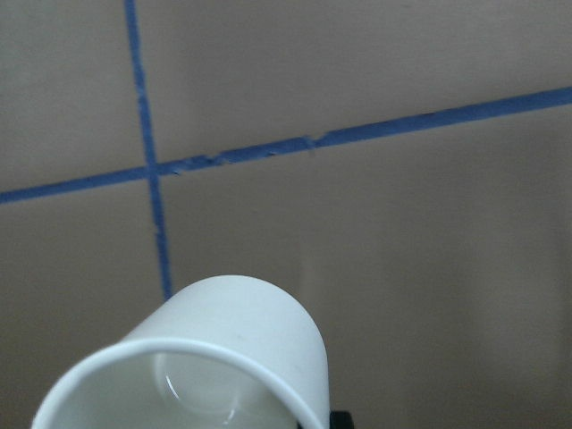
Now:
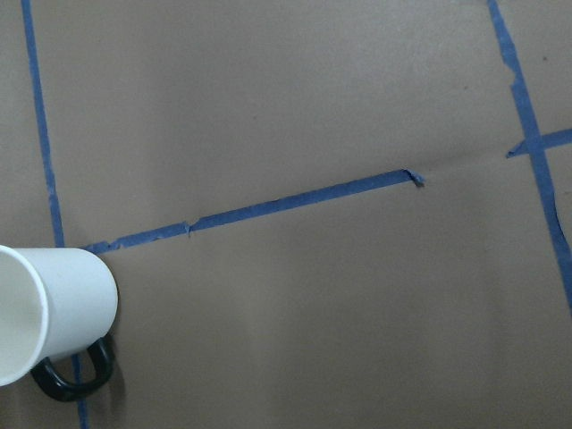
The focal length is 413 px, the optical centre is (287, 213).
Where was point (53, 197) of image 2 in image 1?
[142, 99]
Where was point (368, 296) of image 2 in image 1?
[546, 240]
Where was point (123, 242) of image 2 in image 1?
[228, 157]
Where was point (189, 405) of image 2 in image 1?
hidden
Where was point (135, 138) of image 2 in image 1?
[248, 30]
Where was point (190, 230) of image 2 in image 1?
[316, 146]
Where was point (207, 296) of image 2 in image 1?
[331, 227]
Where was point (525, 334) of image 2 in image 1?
out of view
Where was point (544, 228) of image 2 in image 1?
out of view
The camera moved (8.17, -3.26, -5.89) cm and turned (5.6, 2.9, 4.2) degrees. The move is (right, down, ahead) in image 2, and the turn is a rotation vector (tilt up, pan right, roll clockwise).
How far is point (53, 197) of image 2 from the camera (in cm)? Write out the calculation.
Match in image 1: (142, 99)
Lens distortion: small
Corrected for the turn = (142, 99) rotated by (-5.6, -2.9, -4.2) degrees = (115, 151)
Disparity in x = 115 - 53 = 62 px
Pixels from centre = 115 - 287 = -172 px
Depth = (focal length * move right - pixels from centre * move ahead) / disparity = (413 * 8.17 - (-172) * (-5.89)) / 62 = (3374.21 - 1013.08) / 62 = 2361.13 / 62 = 38.1 cm
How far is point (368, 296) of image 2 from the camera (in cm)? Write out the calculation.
Match in image 1: (546, 240)
Lens distortion: small
Corrected for the turn = (546, 240) rotated by (-5.6, -2.9, -4.2) degrees = (523, 261)
Disparity in x = 523 - 368 = 155 px
Pixels from centre = 523 - 287 = 236 px
Depth = (focal length * move right - pixels from centre * move ahead) / disparity = (413 * 8.17 - 236 * (-5.89)) / 155 = (3374.21 - (-1390.04)) / 155 = 4764.25 / 155 = 30.7 cm
